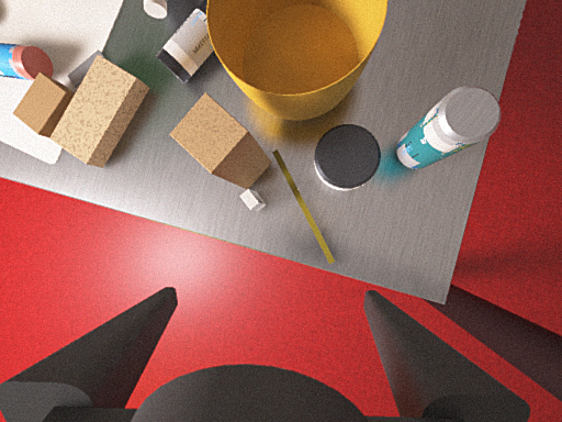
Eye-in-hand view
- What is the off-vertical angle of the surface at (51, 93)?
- 90°
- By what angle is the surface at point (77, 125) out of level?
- 0°
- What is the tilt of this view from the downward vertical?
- 7°
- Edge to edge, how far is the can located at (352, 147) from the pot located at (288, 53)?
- 2.6 cm
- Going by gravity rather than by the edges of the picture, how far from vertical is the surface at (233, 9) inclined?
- 7°
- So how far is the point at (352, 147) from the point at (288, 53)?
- 17.4 cm
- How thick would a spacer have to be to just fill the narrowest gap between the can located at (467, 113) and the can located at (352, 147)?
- 2.8 cm
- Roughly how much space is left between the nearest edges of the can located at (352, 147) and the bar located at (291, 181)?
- 3.4 cm
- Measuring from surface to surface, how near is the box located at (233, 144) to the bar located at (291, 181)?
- 0.7 cm
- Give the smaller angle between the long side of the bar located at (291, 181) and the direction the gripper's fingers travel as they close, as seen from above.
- 62°
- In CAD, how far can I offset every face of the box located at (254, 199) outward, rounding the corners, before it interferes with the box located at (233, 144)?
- 1.2 cm
